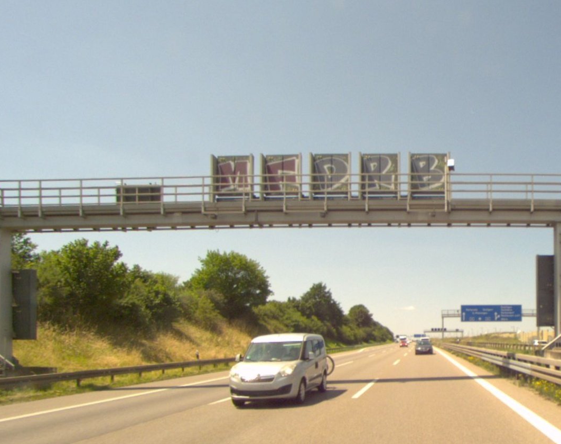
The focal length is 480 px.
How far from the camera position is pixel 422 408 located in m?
10.1

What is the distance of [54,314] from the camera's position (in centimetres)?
3098

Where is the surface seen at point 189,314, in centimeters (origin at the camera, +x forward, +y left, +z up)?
(4784, 785, -866)

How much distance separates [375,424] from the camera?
8.67 metres

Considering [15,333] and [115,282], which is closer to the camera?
[15,333]

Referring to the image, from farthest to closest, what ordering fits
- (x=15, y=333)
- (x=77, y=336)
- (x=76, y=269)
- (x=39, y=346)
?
(x=76, y=269) > (x=77, y=336) > (x=39, y=346) > (x=15, y=333)

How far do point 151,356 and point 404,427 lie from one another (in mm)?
26616

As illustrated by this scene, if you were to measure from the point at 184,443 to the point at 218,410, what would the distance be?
3984mm

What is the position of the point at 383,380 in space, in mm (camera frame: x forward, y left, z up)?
(18379, -3997, -6161)

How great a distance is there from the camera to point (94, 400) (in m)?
16.9

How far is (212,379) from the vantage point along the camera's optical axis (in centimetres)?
2362

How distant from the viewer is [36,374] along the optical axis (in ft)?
70.1

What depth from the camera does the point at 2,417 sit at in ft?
46.0

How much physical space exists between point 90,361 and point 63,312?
4.80 meters

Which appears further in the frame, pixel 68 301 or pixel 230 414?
pixel 68 301

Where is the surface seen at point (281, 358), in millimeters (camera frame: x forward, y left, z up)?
(14413, -26, -3959)

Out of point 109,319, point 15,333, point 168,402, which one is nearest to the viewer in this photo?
point 168,402

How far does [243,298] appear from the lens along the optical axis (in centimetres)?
5749

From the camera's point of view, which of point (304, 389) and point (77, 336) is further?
point (77, 336)

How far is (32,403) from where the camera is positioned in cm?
1710

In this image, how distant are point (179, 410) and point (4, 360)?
388 inches

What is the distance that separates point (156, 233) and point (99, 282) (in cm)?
1556

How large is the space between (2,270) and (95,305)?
42.1 ft
